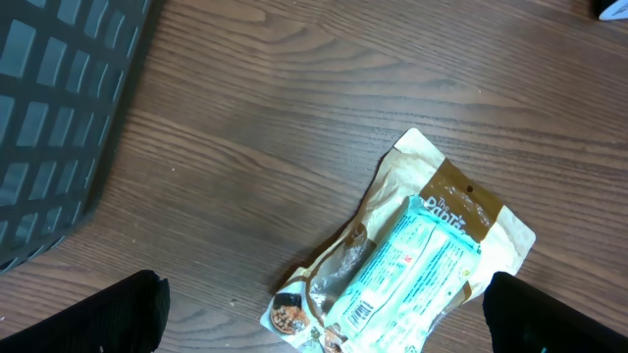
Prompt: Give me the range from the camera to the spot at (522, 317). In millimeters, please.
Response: 76 mm

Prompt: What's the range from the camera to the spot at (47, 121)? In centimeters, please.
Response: 18.4 cm

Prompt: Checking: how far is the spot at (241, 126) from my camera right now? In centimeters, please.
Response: 29.5 cm

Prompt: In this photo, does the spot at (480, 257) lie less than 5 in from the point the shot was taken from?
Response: No

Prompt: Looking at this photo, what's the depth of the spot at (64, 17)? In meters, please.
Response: 0.170 m

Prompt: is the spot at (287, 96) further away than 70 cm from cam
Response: No

